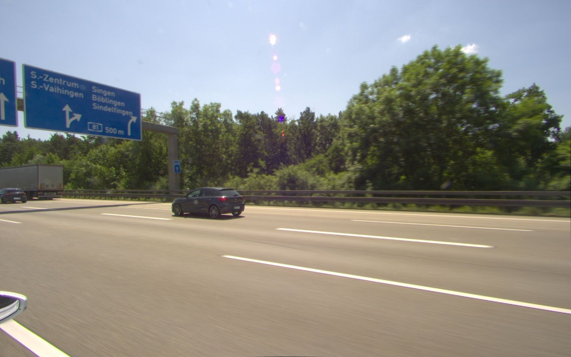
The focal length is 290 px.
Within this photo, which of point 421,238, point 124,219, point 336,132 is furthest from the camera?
point 336,132

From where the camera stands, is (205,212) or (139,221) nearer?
(139,221)

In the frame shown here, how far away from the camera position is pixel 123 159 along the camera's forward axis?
47073 mm

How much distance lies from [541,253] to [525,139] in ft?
62.0

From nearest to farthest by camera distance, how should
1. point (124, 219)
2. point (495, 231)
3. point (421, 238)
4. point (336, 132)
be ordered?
point (421, 238) → point (495, 231) → point (124, 219) → point (336, 132)

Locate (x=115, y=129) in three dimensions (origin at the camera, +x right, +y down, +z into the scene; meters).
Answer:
(-14.78, -4.52, 25.35)

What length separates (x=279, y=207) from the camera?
66.1 feet

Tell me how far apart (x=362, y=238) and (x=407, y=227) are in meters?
2.91

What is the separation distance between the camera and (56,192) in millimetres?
32912

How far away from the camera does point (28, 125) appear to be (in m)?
20.3

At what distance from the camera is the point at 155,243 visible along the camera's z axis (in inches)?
299

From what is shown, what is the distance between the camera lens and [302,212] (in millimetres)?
16318

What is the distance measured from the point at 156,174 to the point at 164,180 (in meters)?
4.78

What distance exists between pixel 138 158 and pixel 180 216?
106 feet

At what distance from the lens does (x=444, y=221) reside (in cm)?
1217

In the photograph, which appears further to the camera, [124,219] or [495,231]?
[124,219]

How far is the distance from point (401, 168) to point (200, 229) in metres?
19.3

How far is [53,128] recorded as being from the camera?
21.5m

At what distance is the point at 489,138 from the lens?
856 inches

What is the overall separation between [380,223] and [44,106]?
24167 mm

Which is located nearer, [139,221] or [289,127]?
[139,221]

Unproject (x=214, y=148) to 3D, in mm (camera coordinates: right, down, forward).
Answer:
(-9908, -4707, 40807)

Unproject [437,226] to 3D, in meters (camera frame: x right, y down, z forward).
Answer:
(5.46, 1.48, 10.53)
